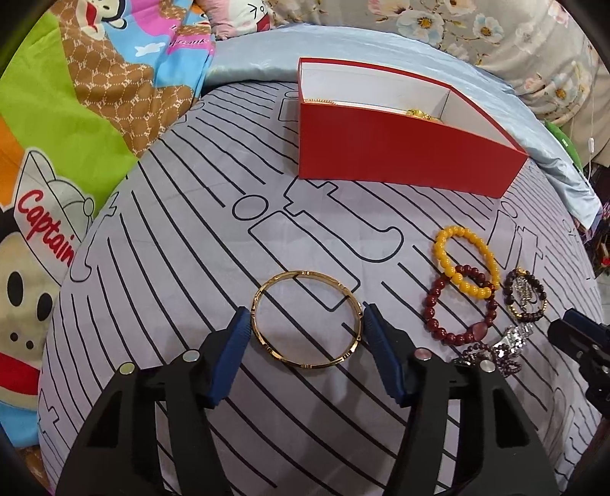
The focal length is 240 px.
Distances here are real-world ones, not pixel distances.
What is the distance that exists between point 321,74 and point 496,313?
319mm

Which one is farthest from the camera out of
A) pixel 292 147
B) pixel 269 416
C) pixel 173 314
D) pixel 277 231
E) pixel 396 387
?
pixel 292 147

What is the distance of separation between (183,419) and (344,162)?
0.177m

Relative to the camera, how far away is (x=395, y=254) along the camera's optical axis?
0.147 meters

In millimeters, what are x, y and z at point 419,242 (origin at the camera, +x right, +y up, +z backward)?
(81, 4, -153)

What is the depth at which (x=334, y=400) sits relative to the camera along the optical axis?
10.1 centimetres

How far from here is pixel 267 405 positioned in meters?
0.098

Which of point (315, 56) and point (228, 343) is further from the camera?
point (315, 56)

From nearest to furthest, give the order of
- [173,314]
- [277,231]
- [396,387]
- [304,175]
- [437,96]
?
[396,387]
[173,314]
[277,231]
[304,175]
[437,96]

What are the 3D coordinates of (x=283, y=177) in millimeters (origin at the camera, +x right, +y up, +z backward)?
(-17, 57, -182)

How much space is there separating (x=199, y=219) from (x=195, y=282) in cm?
4.9

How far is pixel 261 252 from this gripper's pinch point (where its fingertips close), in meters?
0.044

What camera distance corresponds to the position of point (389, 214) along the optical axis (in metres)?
0.165

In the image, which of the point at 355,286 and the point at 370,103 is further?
the point at 370,103

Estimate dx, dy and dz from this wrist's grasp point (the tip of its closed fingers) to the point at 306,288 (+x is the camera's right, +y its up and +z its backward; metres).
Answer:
(0.001, 0.012, -0.003)

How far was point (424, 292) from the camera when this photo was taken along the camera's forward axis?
13.4 cm

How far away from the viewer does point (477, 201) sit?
18.2cm

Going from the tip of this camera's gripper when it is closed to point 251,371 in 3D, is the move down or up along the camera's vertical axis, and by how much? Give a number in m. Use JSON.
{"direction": "down", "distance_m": 0.029}

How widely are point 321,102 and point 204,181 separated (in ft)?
0.660

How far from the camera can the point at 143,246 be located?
0.140m

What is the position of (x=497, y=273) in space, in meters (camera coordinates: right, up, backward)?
(0.144, -0.019, -0.131)

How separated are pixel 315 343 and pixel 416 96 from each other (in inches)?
13.45

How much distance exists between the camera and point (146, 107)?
0.254 metres

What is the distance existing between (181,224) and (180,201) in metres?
0.025

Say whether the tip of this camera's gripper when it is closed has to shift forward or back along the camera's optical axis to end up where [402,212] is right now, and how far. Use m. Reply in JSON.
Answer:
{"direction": "forward", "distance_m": 0.037}

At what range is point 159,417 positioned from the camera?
85 millimetres
